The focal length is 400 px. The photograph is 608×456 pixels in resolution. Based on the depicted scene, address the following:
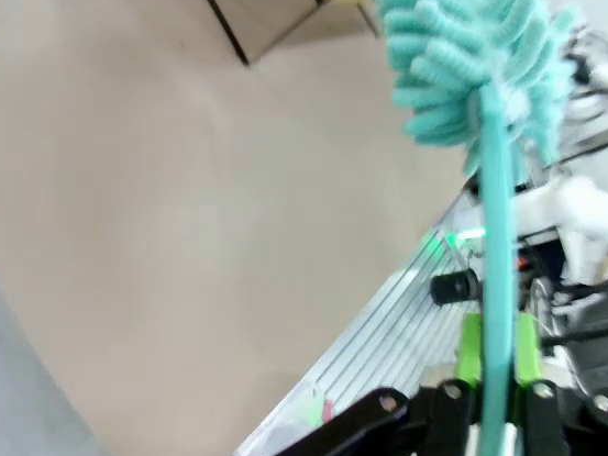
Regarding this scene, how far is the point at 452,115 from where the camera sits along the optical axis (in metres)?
0.147

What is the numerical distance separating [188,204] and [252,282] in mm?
131

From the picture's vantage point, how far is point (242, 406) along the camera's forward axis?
436 mm

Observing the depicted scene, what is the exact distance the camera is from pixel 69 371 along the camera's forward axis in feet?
0.975

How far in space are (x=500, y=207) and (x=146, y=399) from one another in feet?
1.188

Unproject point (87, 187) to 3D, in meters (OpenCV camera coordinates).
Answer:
(-0.220, -0.043, 0.363)

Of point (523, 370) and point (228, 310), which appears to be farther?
point (228, 310)

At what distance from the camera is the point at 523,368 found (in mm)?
102

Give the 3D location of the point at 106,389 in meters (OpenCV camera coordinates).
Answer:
(-0.187, 0.148, 0.319)

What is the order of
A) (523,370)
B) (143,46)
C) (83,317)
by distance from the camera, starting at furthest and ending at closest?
(143,46)
(83,317)
(523,370)

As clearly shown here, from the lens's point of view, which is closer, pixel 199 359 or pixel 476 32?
pixel 476 32

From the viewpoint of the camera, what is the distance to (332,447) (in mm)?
85

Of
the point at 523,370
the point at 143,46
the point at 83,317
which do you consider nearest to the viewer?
the point at 523,370

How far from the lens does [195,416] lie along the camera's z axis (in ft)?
1.251

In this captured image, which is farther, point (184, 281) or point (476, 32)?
point (184, 281)

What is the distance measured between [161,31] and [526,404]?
1.903ft

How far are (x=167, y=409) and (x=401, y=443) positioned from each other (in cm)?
33.8

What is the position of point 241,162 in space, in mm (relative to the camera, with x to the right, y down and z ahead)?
(-90, -94, 557)

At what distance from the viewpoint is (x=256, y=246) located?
1.753ft

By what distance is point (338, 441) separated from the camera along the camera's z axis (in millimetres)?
86

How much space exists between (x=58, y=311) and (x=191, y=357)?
0.509 ft

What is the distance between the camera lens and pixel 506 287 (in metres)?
0.117

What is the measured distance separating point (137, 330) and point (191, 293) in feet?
0.269
